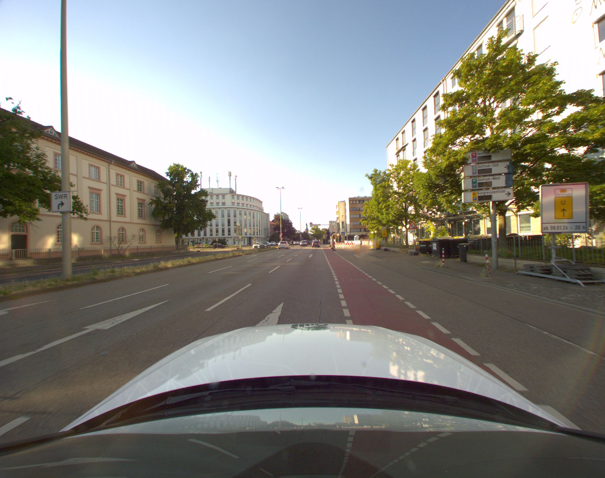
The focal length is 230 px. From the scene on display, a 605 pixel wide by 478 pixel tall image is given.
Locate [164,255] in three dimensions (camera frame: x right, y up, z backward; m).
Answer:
(-20.90, -2.56, -33.23)

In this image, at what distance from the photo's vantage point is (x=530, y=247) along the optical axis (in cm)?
1179

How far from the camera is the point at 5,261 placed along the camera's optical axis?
65.9 feet

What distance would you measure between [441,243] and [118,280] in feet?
60.0

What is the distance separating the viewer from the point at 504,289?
6581 millimetres

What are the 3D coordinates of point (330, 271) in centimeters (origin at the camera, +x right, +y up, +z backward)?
(118, -163, -1106)

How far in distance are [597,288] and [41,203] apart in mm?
35134

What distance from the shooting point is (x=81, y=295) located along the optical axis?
6810mm

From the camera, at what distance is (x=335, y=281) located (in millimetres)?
8528

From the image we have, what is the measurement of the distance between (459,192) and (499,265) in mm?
4008

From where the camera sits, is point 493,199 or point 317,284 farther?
point 493,199

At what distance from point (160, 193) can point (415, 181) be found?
4209 cm

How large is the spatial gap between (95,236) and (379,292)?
35.8 metres

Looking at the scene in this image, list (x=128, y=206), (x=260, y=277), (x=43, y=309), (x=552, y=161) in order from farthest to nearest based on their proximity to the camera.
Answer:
(x=128, y=206) → (x=552, y=161) → (x=260, y=277) → (x=43, y=309)

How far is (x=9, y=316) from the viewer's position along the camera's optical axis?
15.9 feet

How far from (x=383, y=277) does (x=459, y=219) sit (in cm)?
1891

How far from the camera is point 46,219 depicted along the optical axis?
2321cm

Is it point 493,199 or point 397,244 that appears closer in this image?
point 493,199

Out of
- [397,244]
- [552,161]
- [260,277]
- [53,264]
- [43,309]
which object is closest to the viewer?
[43,309]

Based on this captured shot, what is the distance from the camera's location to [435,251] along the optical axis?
16291 millimetres

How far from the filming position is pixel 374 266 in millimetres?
12963

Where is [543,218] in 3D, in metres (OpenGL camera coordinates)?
(7.85, 0.63, -7.51)

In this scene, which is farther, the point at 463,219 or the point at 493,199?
the point at 463,219
